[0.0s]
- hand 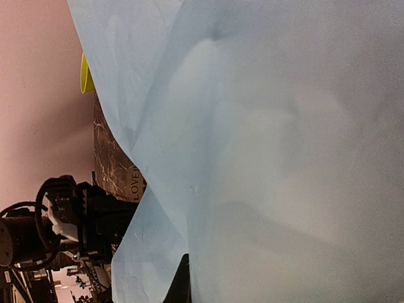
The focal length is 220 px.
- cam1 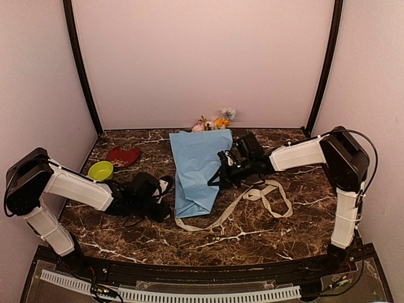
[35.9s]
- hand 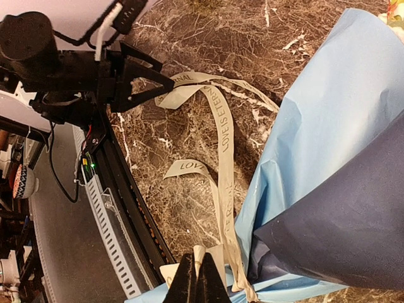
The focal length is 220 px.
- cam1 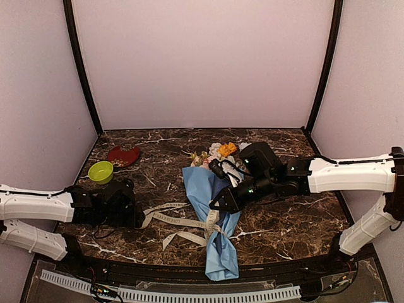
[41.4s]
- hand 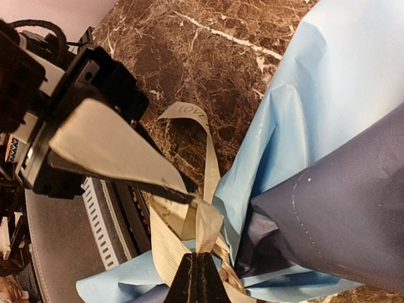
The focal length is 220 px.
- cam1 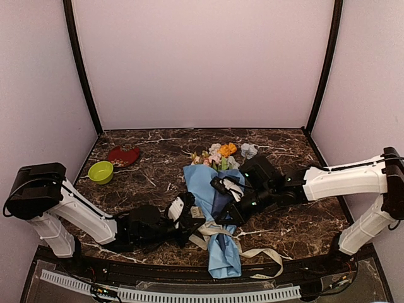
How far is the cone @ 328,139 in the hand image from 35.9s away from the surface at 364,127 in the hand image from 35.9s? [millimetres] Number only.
29

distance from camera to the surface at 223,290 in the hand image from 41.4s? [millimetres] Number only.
63

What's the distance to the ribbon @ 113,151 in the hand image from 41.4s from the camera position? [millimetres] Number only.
81

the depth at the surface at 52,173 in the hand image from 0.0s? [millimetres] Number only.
593

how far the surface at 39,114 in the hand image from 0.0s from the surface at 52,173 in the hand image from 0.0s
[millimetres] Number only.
197

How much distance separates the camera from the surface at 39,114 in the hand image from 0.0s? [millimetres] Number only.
508

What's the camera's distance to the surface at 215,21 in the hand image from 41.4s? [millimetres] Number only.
249

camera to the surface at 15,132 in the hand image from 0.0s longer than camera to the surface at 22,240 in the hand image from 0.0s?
yes

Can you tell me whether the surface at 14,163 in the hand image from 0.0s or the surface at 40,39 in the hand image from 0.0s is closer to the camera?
surface at 40,39 in the hand image from 0.0s

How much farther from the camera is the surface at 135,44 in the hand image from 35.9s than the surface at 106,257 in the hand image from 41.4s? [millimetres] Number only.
190

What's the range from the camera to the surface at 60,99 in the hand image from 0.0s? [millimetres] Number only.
527

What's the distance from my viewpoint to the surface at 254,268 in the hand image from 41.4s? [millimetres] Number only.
110

